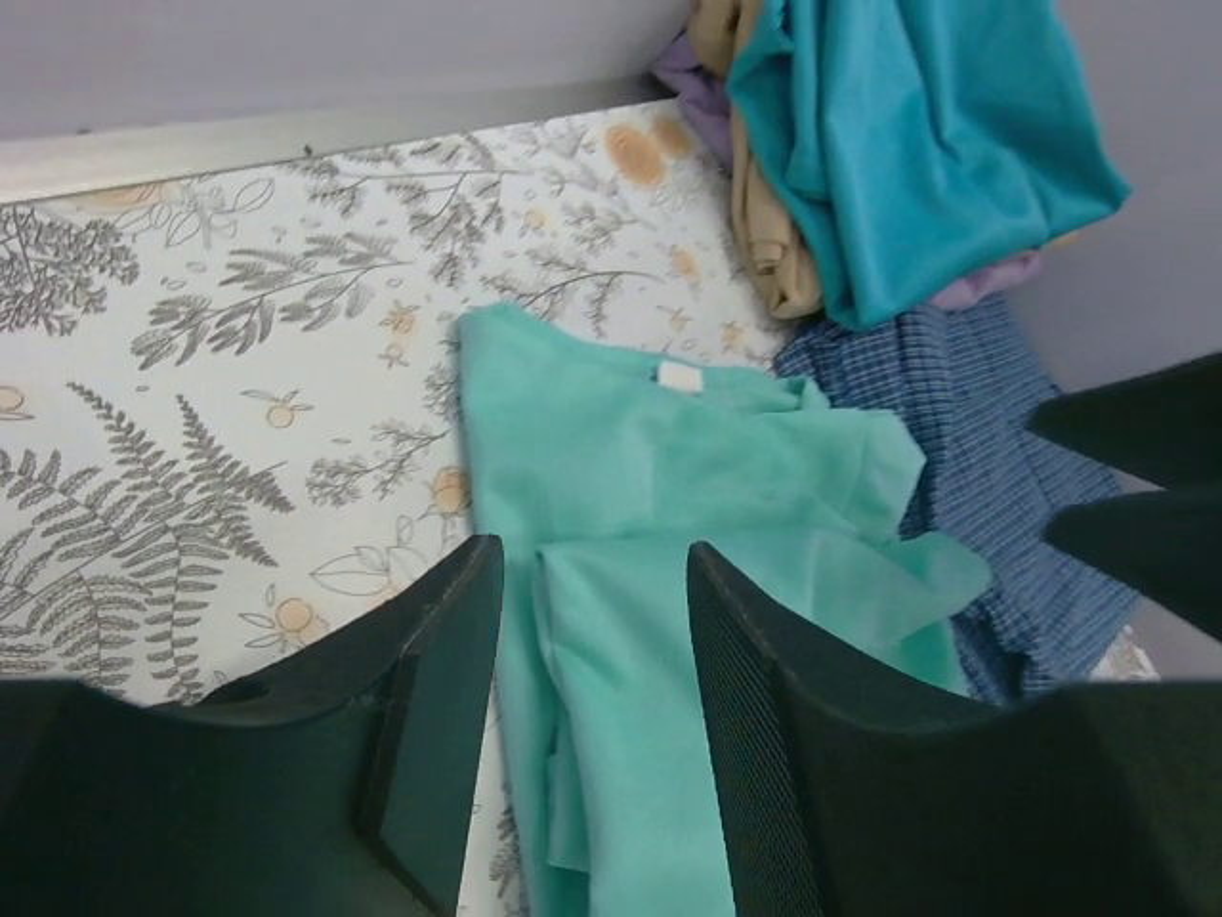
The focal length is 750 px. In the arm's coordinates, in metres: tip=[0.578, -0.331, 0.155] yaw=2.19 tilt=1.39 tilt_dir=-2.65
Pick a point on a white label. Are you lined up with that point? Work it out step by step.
White label: pixel (680, 377)
Spot straight below the gripper: (366, 664)
Error right in the image ≈ 0.122 m
Error up in the image ≈ 0.146 m
Image right, in the arm's axes = (cos(yaw), sin(yaw)) = (cos(2.19), sin(2.19)) = (-0.580, 0.814)
Image up, in the arm's axes = (-sin(yaw), cos(yaw)) = (-0.814, -0.580)
Move = error right × image right + error up × image up = 0.122 × (-0.580, 0.814) + 0.146 × (-0.814, -0.580) = (-0.190, 0.015) m
Goal = tip + move = (0.578, -0.331) + (-0.190, 0.015) = (0.388, -0.316) m
Distance to move = √((-0.190)² + 0.015²) = 0.191 m
Lined up (within 0.02 m)? 0.191 ≥ 0.02, so no
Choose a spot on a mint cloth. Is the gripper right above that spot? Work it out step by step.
Mint cloth: pixel (604, 469)
Spot straight below the gripper: (366, 664)
Error right in the image ≈ 0.073 m
Error up in the image ≈ 0.080 m
Image right, in the arm's axes = (cos(yaw), sin(yaw)) = (cos(2.19), sin(2.19)) = (-0.580, 0.814)
Image up, in the arm's axes = (-sin(yaw), cos(yaw)) = (-0.814, -0.580)
Move = error right × image right + error up × image up = 0.073 × (-0.580, 0.814) + 0.080 × (-0.814, -0.580) = (-0.107, 0.013) m
Goal = tip + move = (0.578, -0.331) + (-0.107, 0.013) = (0.471, -0.318) m
Distance to move = √((-0.107)² + 0.013²) = 0.108 m
Lined up (within 0.02 m)? 0.108 ≥ 0.02, so no
